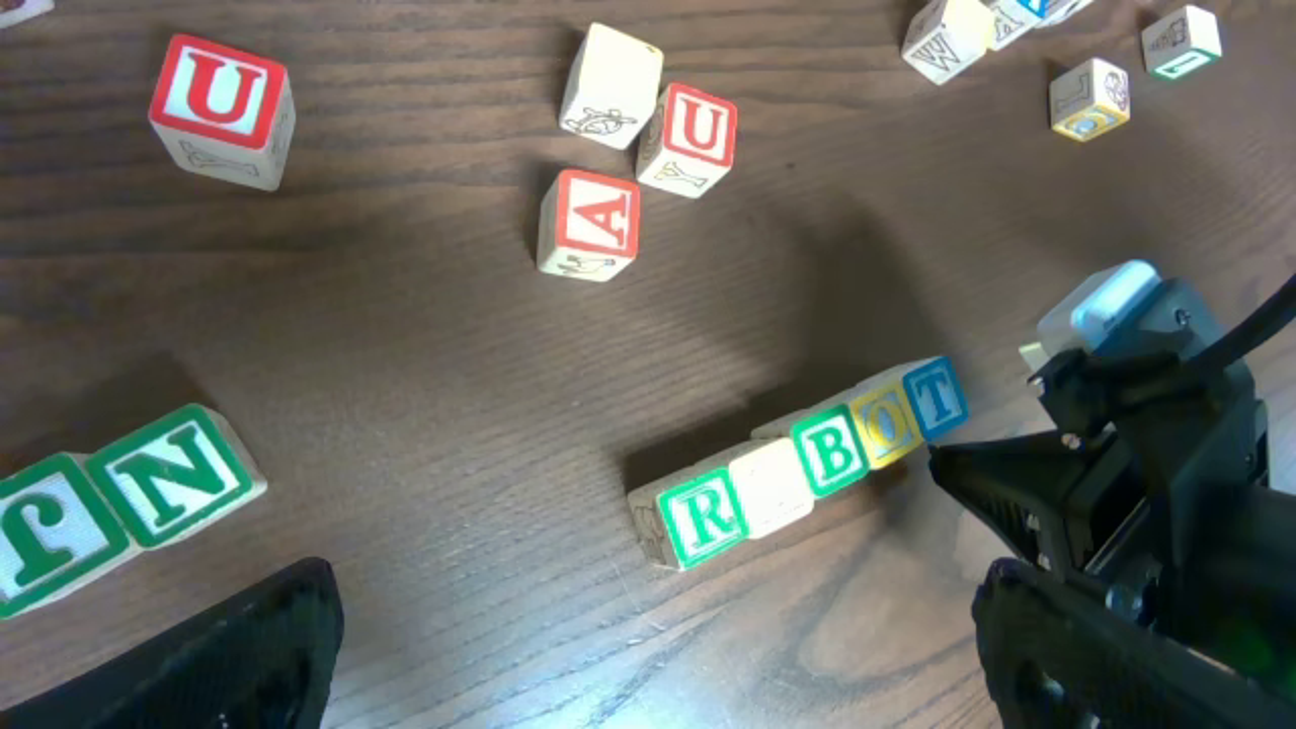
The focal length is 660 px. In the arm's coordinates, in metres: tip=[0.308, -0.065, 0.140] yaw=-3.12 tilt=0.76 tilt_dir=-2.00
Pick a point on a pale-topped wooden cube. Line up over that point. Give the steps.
Pale-topped wooden cube: at (588, 250)
Spot straight below the gripper: (483, 545)
Offset right in the picture ≈ 0.024 m
Offset up in the picture ≈ 0.101 m
Picture right, in the arm's axes = (cos(yaw), sin(yaw)) = (cos(-3.12), sin(-3.12)) = (-1.000, -0.022)
Picture up, in the arm's axes = (-sin(yaw), cos(yaw)) = (0.022, -1.000)
Move = offset right × picture right + offset up × picture up = 0.024 × (-1.000, -0.022) + 0.101 × (0.022, -1.000) = (-0.022, -0.102) m
Target = tip + move = (0.308, -0.065) + (-0.022, -0.102) = (0.286, -0.167) m
Distance to move = √((-0.022)² + (-0.102)²) = 0.104 m
Lined up already (within 0.02 m)? 0.104 ≥ 0.02, so no
